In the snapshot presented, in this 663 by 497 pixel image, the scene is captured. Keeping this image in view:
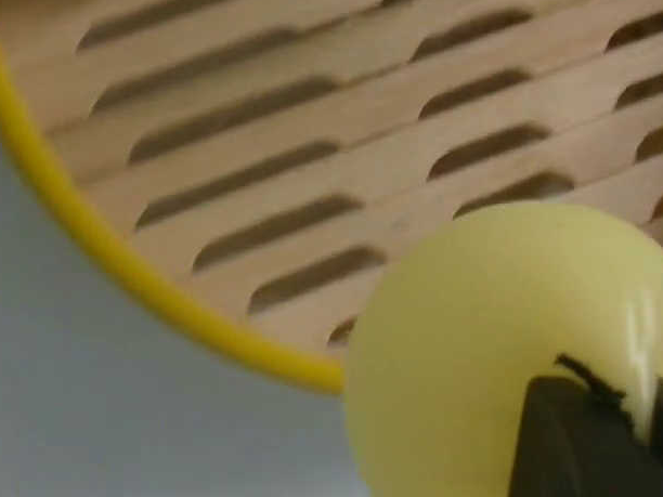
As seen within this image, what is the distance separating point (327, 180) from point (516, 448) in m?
0.125

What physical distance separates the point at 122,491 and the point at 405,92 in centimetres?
12.5

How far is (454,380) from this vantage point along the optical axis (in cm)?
12.0

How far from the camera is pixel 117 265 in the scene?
7.89 inches

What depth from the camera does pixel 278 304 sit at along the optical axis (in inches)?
9.28

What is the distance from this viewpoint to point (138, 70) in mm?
222

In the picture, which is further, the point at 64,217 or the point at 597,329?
the point at 64,217

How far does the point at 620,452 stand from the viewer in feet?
0.334

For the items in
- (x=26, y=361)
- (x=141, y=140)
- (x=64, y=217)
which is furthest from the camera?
(x=26, y=361)

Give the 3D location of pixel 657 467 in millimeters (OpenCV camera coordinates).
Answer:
(31, 21, 99)

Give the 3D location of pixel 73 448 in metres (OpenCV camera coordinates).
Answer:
(-0.067, 0.052, 0.250)

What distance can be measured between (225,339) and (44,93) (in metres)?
0.070

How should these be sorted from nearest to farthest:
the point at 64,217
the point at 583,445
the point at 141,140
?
the point at 583,445 < the point at 64,217 < the point at 141,140

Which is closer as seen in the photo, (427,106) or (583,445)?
(583,445)

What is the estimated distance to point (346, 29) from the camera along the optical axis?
0.235 metres

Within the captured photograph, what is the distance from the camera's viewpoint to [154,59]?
22.3 cm

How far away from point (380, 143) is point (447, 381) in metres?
0.126

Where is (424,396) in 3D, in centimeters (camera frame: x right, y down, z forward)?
(1.1, 1.8, 12.3)

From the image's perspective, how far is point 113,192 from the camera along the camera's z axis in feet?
0.735

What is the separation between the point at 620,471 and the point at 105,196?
5.97 inches

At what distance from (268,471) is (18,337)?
0.075 metres

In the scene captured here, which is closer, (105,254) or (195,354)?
(105,254)

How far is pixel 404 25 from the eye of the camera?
0.237 metres
